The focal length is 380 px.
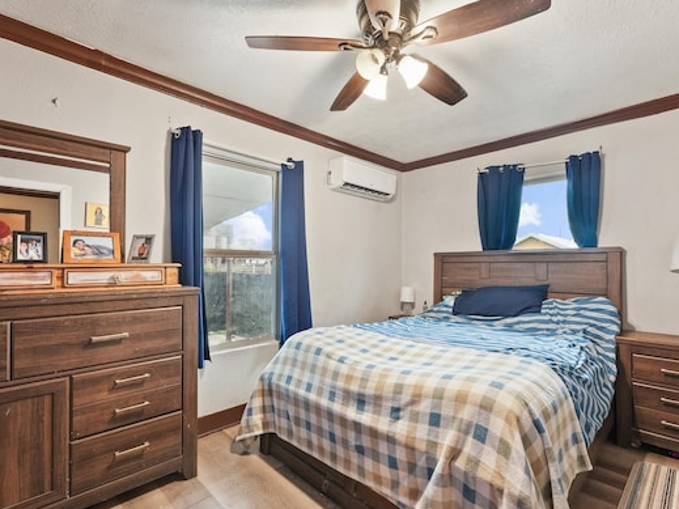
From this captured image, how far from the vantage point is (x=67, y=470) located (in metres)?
1.69

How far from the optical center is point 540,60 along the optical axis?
2.21 metres

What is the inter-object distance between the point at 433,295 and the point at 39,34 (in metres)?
3.63

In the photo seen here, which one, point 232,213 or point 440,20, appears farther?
point 232,213

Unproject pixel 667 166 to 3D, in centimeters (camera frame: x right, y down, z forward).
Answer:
(242, -65, 275)

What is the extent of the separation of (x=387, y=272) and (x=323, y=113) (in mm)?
1945

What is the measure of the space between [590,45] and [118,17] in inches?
97.9

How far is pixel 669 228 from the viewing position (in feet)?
8.96

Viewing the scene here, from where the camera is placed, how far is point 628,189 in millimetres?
2909

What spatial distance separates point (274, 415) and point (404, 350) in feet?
2.96

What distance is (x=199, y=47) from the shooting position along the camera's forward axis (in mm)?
2131

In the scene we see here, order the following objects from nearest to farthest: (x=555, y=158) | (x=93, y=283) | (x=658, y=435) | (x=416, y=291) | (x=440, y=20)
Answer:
(x=440, y=20)
(x=93, y=283)
(x=658, y=435)
(x=555, y=158)
(x=416, y=291)

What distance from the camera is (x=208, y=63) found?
90.3 inches

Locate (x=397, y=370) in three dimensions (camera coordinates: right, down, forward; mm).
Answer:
(273, 547, 1779)

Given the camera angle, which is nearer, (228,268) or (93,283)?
(93,283)

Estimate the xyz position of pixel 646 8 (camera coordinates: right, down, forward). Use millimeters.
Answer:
(1442, -1152, 1740)

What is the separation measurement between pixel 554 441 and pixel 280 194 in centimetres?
254

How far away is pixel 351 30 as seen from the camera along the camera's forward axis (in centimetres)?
195

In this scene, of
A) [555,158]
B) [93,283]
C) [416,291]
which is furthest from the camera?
[416,291]

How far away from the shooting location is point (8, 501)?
5.09ft

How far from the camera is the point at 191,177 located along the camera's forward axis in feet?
8.26

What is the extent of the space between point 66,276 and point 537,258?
3350 millimetres

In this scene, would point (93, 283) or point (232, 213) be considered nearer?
point (93, 283)
